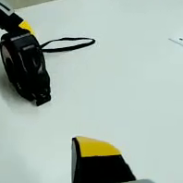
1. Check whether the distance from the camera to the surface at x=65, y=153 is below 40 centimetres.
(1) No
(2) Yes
2
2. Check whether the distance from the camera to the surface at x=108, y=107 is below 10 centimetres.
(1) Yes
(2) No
2
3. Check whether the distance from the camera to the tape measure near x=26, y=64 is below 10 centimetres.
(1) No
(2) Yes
1
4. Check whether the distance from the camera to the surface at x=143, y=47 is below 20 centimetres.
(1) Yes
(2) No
2
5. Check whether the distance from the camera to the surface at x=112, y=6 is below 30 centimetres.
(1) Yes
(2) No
2
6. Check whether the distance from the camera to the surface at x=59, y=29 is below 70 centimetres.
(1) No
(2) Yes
2
